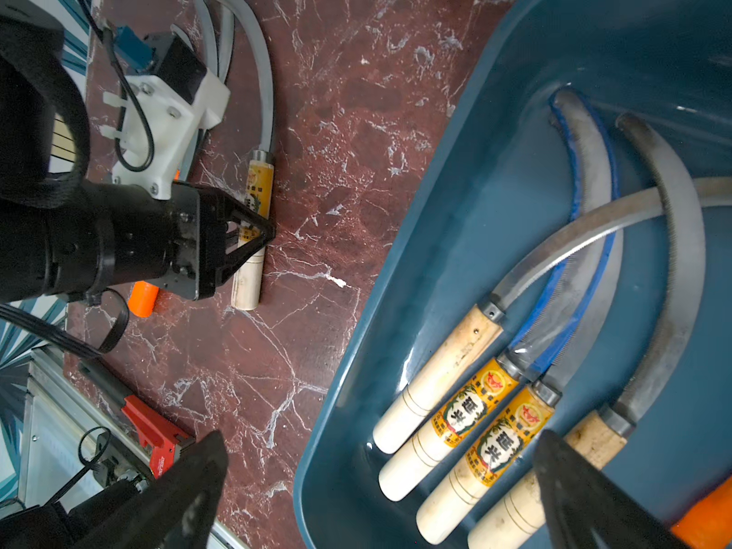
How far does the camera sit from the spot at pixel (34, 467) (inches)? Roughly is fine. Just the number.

22

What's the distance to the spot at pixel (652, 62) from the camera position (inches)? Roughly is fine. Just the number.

6

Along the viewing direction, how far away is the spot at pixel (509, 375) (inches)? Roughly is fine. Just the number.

8

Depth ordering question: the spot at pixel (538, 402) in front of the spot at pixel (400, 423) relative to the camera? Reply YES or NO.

YES.

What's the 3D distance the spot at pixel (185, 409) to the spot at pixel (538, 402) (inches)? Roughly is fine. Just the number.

15

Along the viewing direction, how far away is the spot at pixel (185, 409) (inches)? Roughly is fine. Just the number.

15

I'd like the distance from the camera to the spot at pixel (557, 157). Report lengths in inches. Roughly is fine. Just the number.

7

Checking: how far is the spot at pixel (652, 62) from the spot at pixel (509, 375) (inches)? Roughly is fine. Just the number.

7

